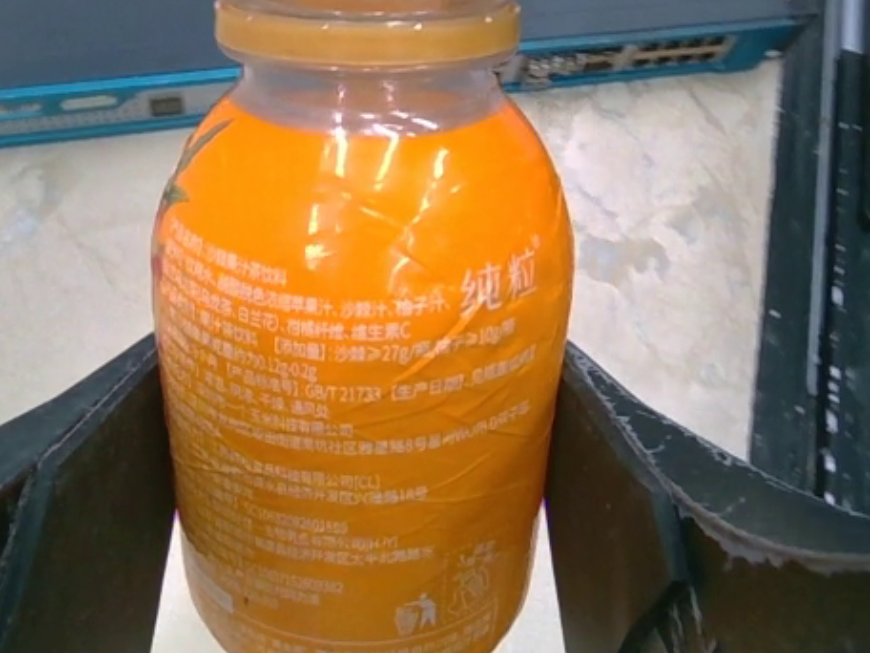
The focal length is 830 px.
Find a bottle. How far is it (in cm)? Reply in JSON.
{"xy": [359, 254], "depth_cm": 9.7}
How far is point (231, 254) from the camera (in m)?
0.101
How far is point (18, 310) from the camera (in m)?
0.361
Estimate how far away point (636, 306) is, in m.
0.411
